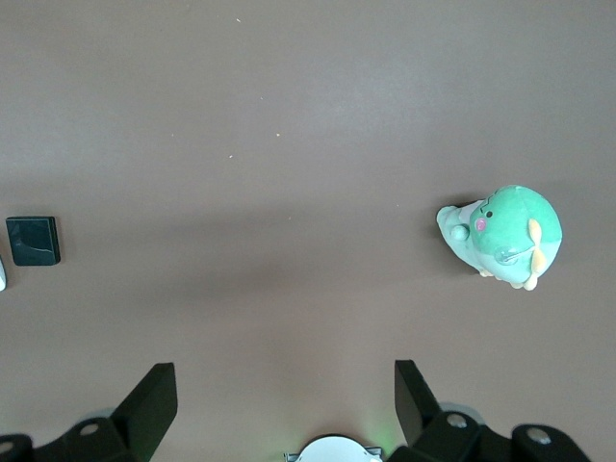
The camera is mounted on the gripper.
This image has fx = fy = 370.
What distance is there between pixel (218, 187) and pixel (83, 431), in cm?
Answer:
Approximately 53.3 cm.
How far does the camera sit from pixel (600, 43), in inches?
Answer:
Approximately 21.8 in.
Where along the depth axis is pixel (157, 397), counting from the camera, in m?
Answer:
Approximately 0.131 m.
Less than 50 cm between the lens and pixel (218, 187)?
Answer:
No.
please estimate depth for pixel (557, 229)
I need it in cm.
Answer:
Approximately 44.0 cm.
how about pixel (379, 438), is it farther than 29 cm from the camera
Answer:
Yes.
